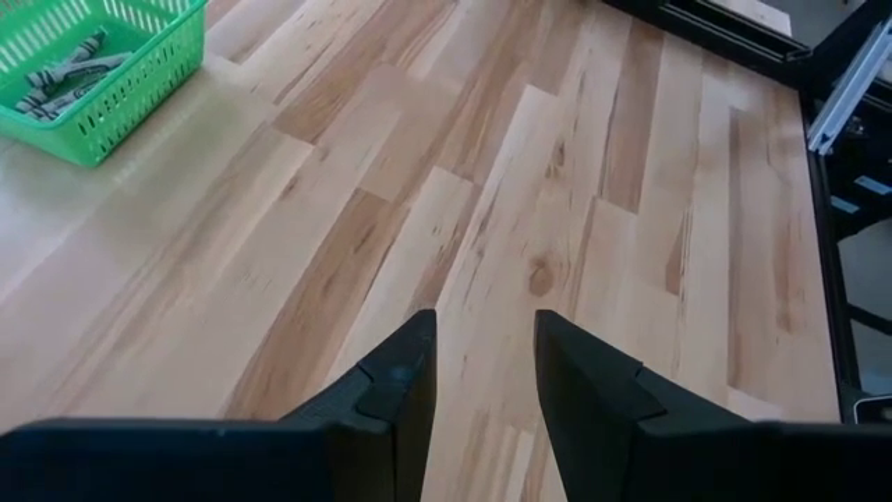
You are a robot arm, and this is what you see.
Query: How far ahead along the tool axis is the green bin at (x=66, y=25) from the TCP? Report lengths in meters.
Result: 0.269 m
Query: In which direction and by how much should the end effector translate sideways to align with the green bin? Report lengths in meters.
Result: Left 0.293 m
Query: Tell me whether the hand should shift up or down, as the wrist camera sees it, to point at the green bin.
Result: Up
